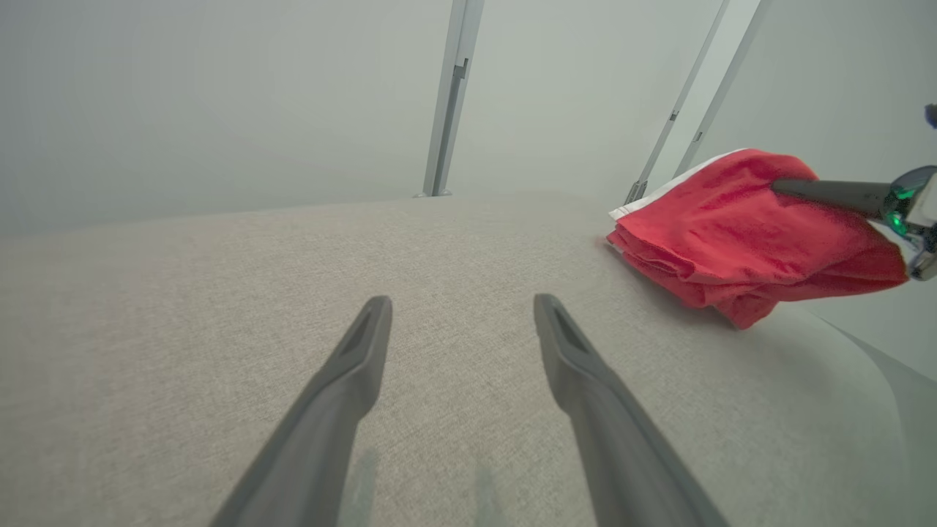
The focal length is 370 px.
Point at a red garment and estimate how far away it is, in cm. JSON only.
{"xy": [743, 247], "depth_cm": 27.9}
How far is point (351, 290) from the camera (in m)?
0.227
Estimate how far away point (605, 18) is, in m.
0.798
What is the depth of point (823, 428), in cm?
23.2
